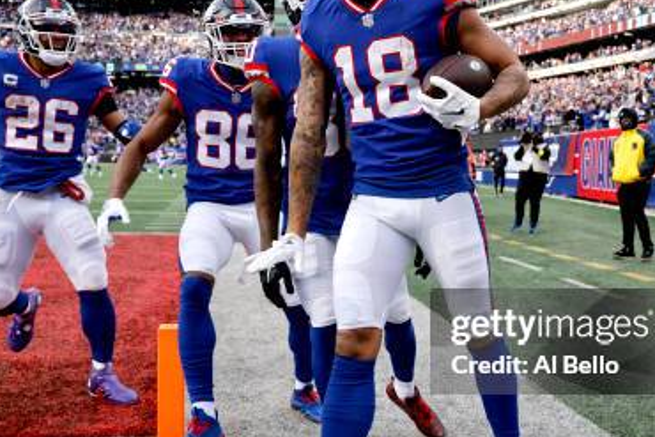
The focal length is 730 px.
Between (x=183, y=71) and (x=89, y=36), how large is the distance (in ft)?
186

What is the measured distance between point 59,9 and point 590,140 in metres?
17.6

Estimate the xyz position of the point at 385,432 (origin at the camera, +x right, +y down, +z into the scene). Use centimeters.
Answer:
(28, 105, 359)

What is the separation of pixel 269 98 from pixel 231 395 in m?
1.83

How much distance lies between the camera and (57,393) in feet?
13.6

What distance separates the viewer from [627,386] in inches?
168

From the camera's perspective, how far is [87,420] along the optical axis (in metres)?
3.69

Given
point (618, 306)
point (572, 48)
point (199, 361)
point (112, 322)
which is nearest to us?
point (199, 361)

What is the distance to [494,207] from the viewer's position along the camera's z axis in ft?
60.5

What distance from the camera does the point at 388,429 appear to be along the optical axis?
12.0 ft

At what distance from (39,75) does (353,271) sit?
2824 millimetres

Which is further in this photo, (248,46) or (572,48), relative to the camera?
(572,48)

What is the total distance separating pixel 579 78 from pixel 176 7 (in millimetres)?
33997

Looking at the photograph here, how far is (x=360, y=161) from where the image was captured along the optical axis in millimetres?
2773

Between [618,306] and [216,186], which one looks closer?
[216,186]

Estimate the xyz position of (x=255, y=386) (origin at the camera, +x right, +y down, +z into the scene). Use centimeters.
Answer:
(-43, 100, 434)

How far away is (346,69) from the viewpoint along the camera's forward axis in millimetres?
2697

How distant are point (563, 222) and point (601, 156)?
5336 millimetres

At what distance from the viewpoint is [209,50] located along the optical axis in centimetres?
387

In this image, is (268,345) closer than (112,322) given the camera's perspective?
No

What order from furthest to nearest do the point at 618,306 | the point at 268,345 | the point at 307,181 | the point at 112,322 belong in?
the point at 618,306 > the point at 268,345 > the point at 112,322 > the point at 307,181

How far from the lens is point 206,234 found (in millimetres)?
3760

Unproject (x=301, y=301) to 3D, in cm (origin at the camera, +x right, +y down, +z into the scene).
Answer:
(-12, 38, 336)
